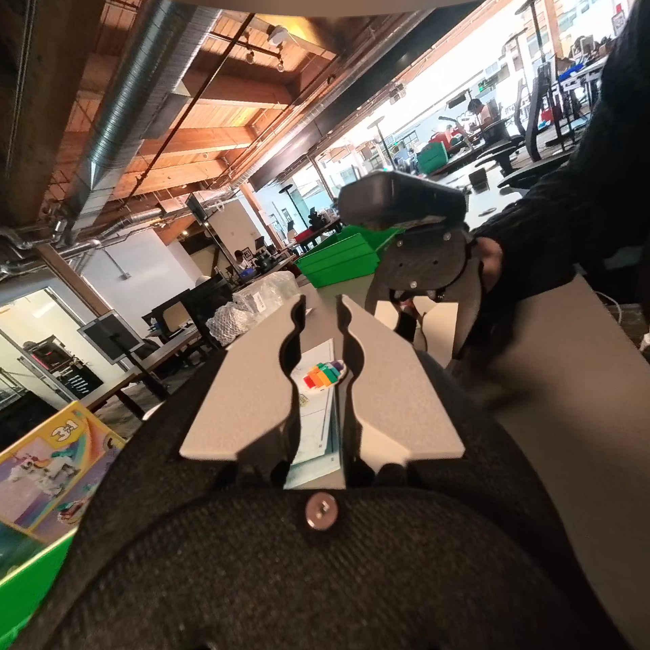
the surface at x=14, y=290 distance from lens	173.7 in
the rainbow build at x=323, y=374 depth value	13.1 in
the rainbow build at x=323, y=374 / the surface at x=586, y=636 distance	11.7 in
